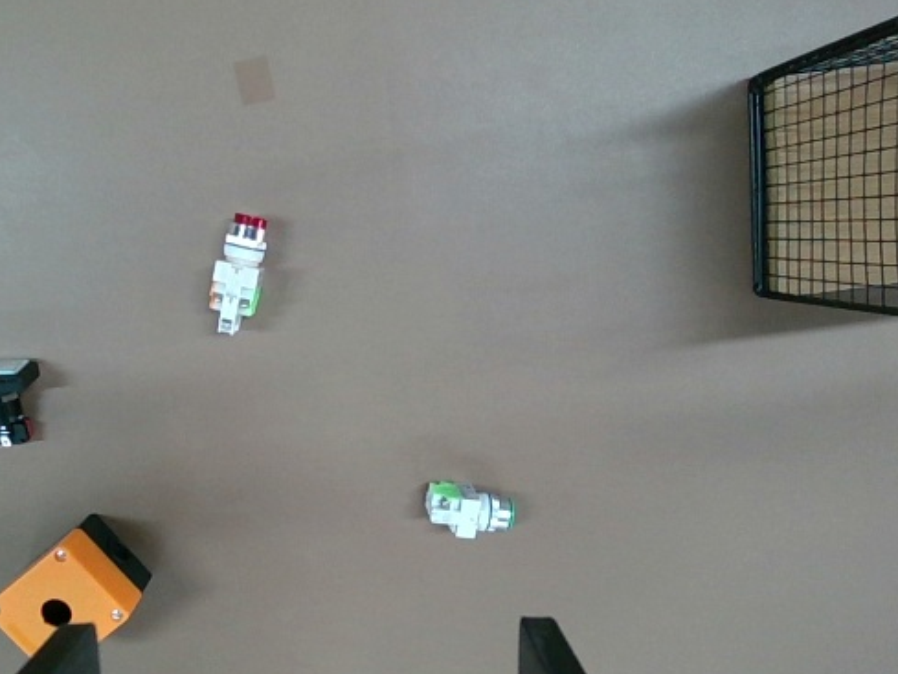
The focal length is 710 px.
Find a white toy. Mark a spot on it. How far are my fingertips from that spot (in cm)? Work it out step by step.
Where the fingertips would meet: at (313, 636), depth ~ 16.4 cm
White toy: at (235, 287), depth ~ 48.5 cm
Forward = object depth - fingertip depth = 48.5 - 16.4 = 32.1 cm
Right of the fingertips ~ -7.3 cm
Down from the fingertips ~ -11.7 cm
Straight-line distance = sqrt(forward**2 + right**2 + down**2) = sqrt(32.1**2 + (-7.3)**2 + (-11.7)**2) = 34.9 cm
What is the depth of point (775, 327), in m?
0.53
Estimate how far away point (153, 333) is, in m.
0.52
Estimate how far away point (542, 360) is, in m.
0.53
